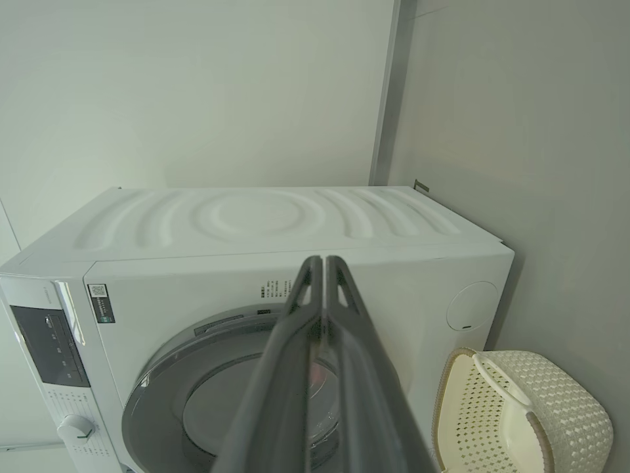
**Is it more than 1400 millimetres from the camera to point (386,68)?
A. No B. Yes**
A. No

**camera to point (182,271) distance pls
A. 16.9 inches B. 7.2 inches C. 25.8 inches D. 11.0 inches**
A. 16.9 inches

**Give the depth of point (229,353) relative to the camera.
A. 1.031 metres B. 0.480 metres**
B. 0.480 metres

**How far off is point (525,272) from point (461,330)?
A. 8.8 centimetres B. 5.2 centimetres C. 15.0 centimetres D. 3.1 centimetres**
C. 15.0 centimetres

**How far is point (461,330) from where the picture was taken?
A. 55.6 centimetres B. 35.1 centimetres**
A. 55.6 centimetres

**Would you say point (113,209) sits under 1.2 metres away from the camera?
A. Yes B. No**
A. Yes

